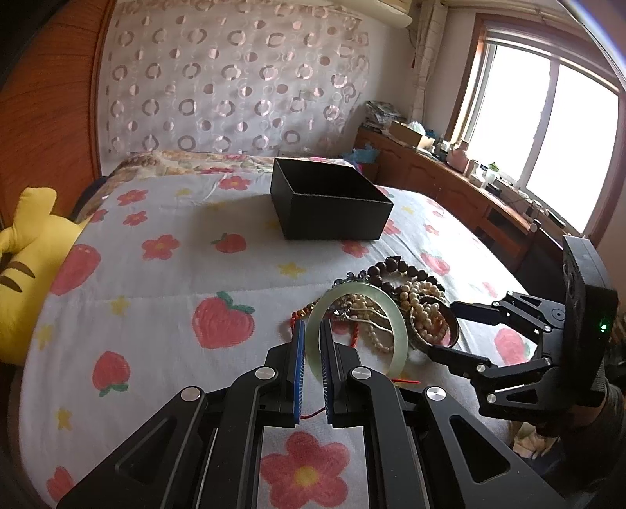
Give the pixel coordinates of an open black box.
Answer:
(333, 204)

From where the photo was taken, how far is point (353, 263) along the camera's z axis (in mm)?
260

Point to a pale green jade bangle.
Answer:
[399,325]

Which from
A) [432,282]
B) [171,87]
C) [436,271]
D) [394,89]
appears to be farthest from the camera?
[394,89]

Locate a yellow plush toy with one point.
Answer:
[27, 251]

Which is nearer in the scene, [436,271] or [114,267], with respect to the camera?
[114,267]

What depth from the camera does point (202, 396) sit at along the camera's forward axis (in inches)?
2.54

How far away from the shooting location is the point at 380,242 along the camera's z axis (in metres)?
0.310

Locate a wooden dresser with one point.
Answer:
(470, 196)

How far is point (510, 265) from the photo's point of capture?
66.9cm

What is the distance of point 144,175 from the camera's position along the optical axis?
0.826m

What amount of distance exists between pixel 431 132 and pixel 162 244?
2248mm

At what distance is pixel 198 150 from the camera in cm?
171.0

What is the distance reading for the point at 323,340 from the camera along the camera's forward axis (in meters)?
0.100

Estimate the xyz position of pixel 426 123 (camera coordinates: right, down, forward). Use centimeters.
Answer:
(105.9, -133.3, 177.2)

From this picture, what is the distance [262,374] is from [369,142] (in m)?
2.287

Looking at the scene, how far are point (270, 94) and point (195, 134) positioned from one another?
2.290 feet

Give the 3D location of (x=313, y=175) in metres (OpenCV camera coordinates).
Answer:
(0.002, -0.135, 0.341)

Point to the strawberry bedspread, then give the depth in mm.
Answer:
[157, 294], 172 mm

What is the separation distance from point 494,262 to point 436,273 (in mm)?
203

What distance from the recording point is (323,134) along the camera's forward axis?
6.479 ft
